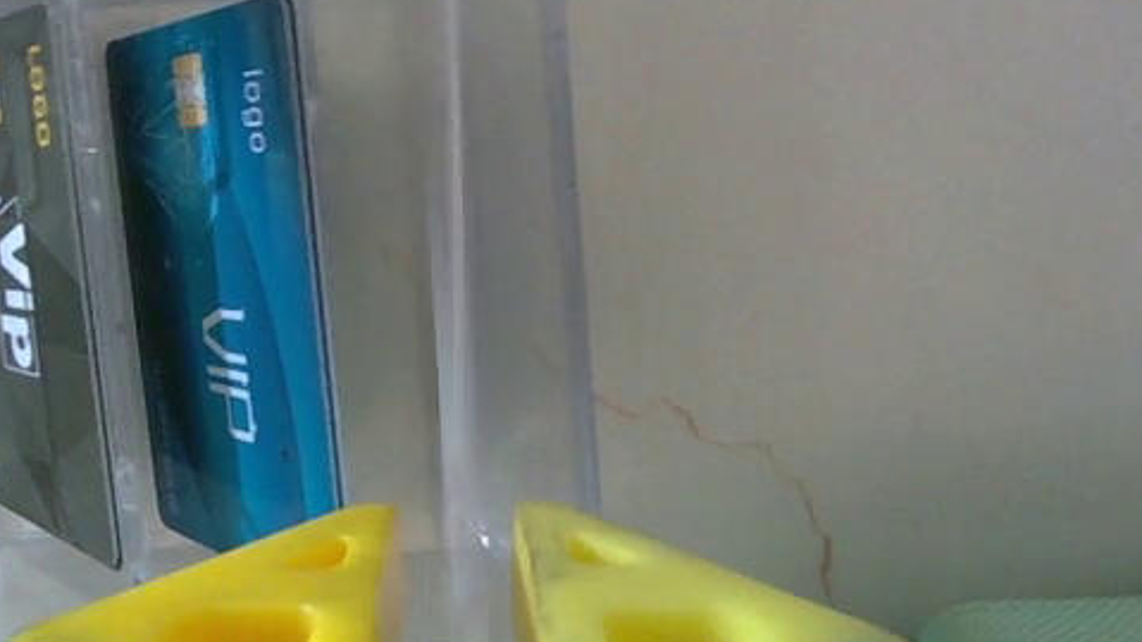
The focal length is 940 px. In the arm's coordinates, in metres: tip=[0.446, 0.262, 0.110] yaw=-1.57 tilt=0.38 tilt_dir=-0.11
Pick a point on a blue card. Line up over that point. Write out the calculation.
Blue card: at (232, 273)
Going straight down, the gripper lands at: (436, 346)
Offset right in the picture ~ -0.031 m
Offset up in the picture ~ 0.021 m
Picture right, in the arm's axes = (cos(yaw), sin(yaw)) = (cos(-1.57), sin(-1.57)) = (0.001, -1.000)
Picture up, in the arm's axes = (-sin(yaw), cos(yaw)) = (1.000, 0.001)
Move = offset right * picture right + offset up * picture up = -0.031 * (0.001, -1.000) + 0.021 * (1.000, 0.001) = (0.021, 0.031) m
Goal = tip + move = (0.446, 0.262) + (0.021, 0.031) = (0.467, 0.293) m
Distance to move = sqrt(0.021**2 + 0.031**2) = 0.037 m
Lined up already (within 0.02 m)? 0.037 >= 0.02, so no
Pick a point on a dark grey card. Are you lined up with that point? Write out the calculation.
Dark grey card: at (25, 289)
Going straight down, the gripper lands at: (436, 346)
Offset right in the picture ~ -0.067 m
Offset up in the picture ~ 0.016 m
Picture right, in the arm's axes = (cos(yaw), sin(yaw)) = (cos(-1.57), sin(-1.57)) = (0.001, -1.000)
Picture up, in the arm's axes = (-sin(yaw), cos(yaw)) = (1.000, 0.001)
Move = offset right * picture right + offset up * picture up = -0.067 * (0.001, -1.000) + 0.016 * (1.000, 0.001) = (0.016, 0.067) m
Goal = tip + move = (0.446, 0.262) + (0.016, 0.067) = (0.462, 0.329) m
Distance to move = sqrt(0.016**2 + 0.067**2) = 0.069 m
Lined up (within 0.02 m)? 0.069 >= 0.02, so no
